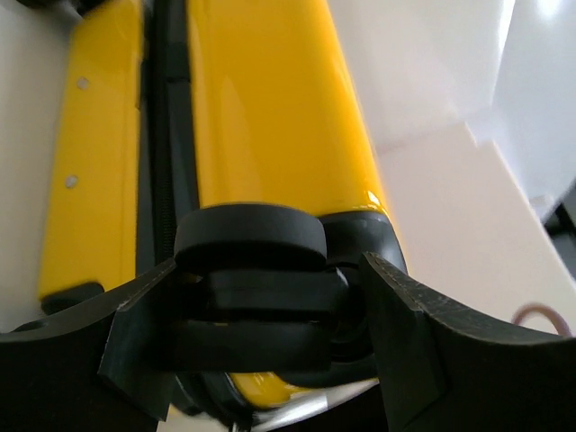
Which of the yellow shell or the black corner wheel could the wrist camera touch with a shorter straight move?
the black corner wheel
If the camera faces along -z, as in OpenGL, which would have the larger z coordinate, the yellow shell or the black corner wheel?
the black corner wheel
